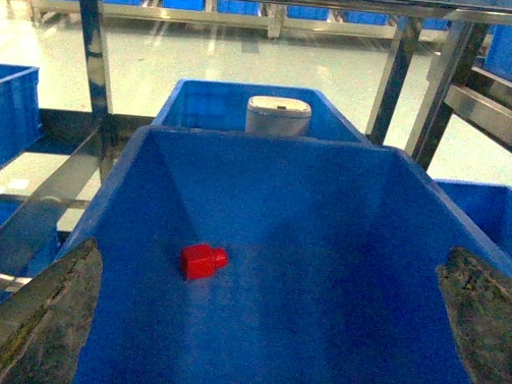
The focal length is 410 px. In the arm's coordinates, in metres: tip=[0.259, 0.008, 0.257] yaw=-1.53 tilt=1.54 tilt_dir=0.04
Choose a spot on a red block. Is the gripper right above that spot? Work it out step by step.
Red block: pixel (203, 261)
Spot straight below the gripper: below the image
Offset right in the image ≈ -0.034 m
Offset up in the image ≈ 0.299 m
Image right, in the arm's axes = (cos(yaw), sin(yaw)) = (cos(-1.53), sin(-1.53)) = (0.041, -0.999)
Image up, in the arm's axes = (-sin(yaw), cos(yaw)) = (0.999, 0.041)
Move = offset right × image right + offset up × image up = -0.034 × (0.041, -0.999) + 0.299 × (0.999, 0.041) = (0.297, 0.046) m
New position = tip + move = (0.259, 0.008) + (0.297, 0.046) = (0.556, 0.054) m
Length of the move = √(0.297² + 0.046²) = 0.301 m
Lined up (within 0.02 m)? 0.301 ≥ 0.02, so no
